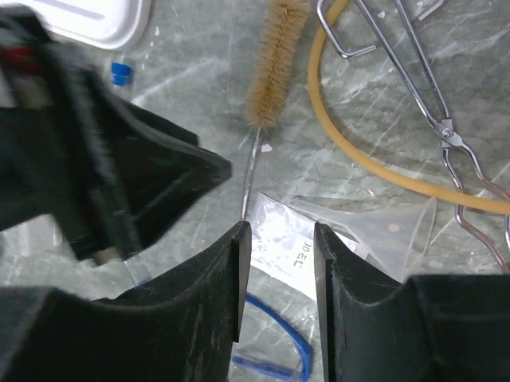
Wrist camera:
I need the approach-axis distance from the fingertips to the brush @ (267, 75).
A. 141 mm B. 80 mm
A. 141 mm
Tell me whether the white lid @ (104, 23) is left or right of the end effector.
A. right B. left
B. left
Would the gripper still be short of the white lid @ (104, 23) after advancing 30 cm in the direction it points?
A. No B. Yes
A. No
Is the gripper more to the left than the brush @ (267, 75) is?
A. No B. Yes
A. No
